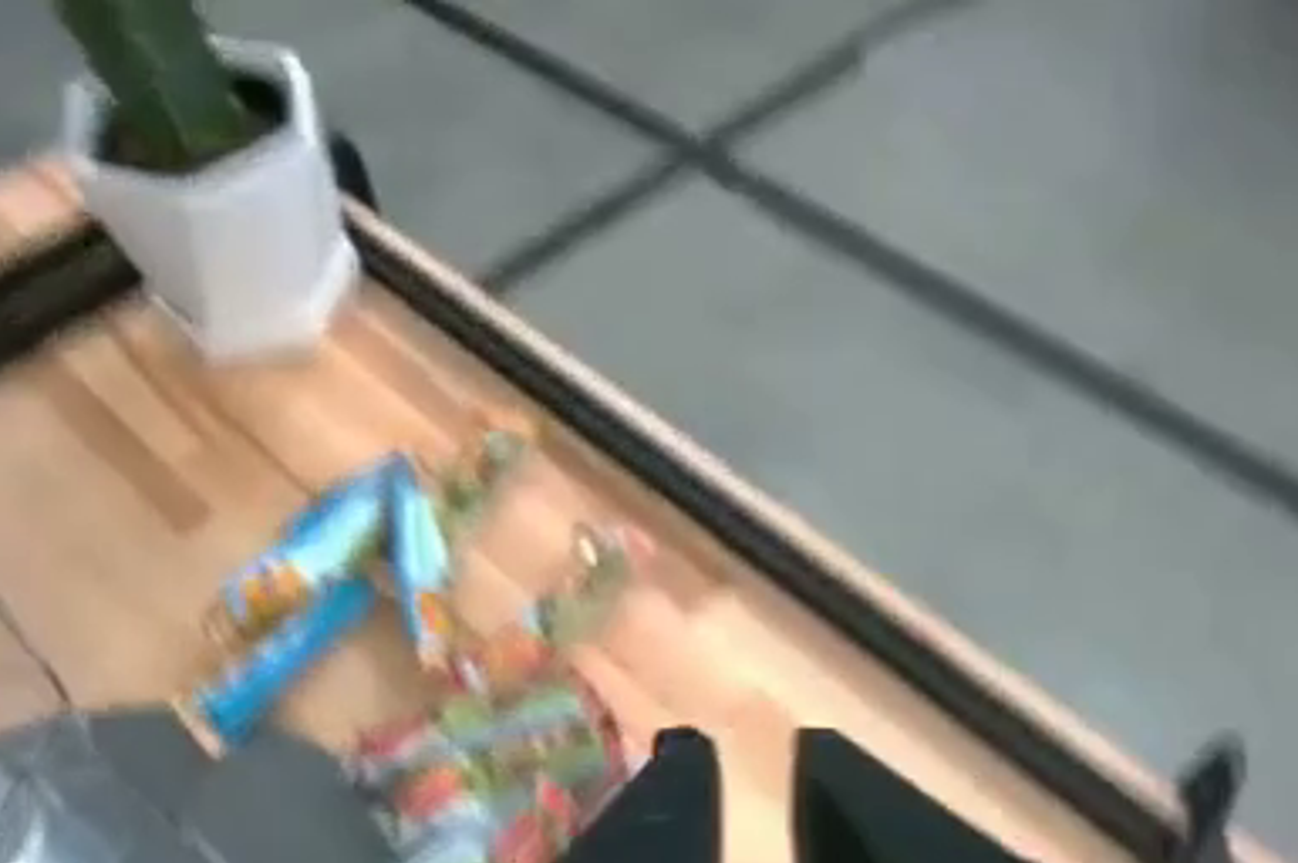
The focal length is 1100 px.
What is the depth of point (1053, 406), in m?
1.80
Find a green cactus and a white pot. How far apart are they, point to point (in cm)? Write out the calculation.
Green cactus: pixel (180, 116), depth: about 59.1 cm
White pot: pixel (230, 234), depth: about 61.6 cm
Offset in the image plane: about 5.9 cm
Depth offset = 61.6 - 59.1 = 2.5 cm
Straight-line distance = sqrt(offset in the image plane^2 + depth offset^2) = sqrt(5.9^2 + 2.5^2) = 6.4 cm
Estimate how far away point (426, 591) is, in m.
0.56
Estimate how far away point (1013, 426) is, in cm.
177.5
